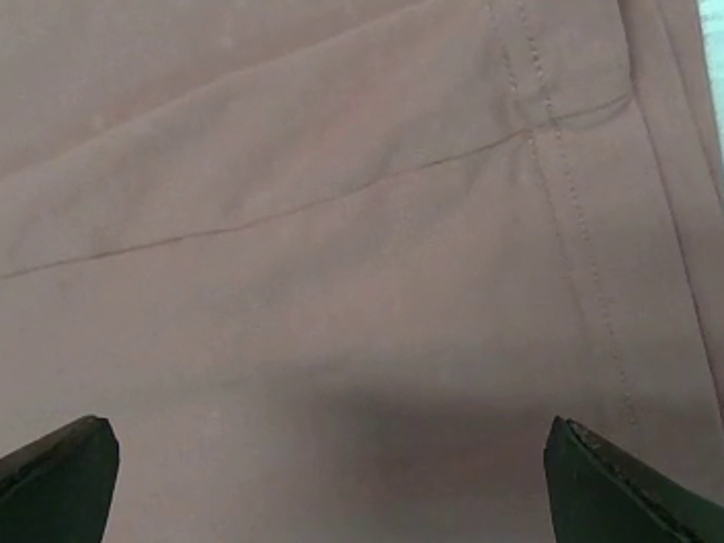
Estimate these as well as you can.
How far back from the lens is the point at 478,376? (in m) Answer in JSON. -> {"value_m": 0.206}
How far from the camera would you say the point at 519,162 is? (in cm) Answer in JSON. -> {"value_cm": 19.3}
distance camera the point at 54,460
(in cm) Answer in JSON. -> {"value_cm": 11.8}
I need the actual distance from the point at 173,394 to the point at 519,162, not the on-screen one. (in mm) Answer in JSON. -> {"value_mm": 118}
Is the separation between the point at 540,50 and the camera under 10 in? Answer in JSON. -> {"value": true}
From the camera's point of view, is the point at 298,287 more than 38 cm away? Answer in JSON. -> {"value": false}
